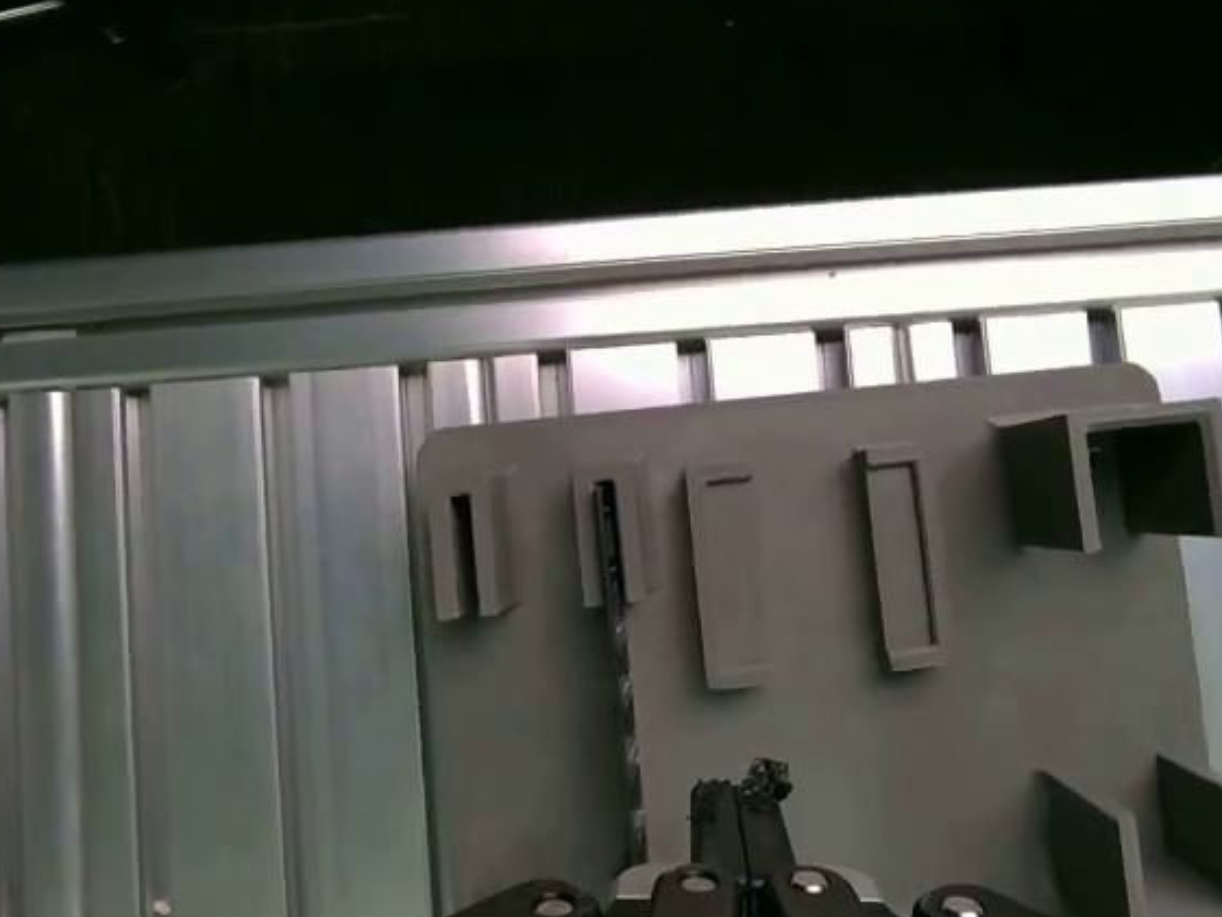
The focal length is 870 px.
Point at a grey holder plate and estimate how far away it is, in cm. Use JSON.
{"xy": [976, 698], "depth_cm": 23.3}
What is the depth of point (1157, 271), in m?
0.25
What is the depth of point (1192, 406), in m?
0.20
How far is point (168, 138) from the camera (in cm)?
101.5
